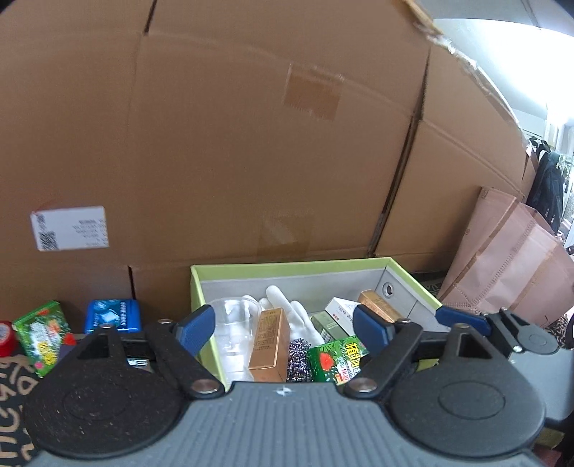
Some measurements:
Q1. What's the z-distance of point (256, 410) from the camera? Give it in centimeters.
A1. 5.1 cm

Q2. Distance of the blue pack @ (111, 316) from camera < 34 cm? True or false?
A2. True

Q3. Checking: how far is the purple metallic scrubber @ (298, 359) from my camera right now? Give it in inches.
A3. 9.3 in

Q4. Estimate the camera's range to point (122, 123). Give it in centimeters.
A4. 17.0 cm

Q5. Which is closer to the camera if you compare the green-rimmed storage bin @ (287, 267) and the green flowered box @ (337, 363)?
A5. The green flowered box

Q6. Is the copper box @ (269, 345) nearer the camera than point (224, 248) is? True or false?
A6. True

